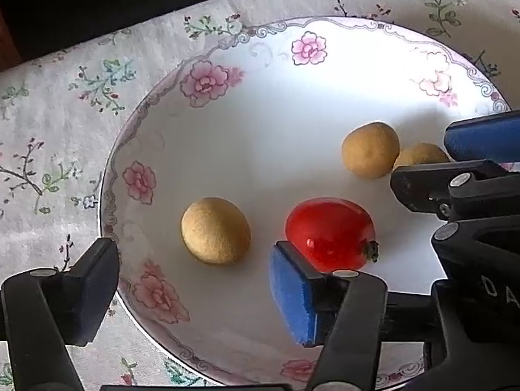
Prompt: I'm wondering whether the small tan round fruit at (x=214, y=229) is less wide than 0.01 meters.
a. No
b. Yes
Response: a. No

Prompt: ok so the red cherry tomato at (x=333, y=232) and the white floral plate at (x=250, y=121), which one is further away from the camera in this shot
a. the white floral plate
b. the red cherry tomato
Response: a. the white floral plate

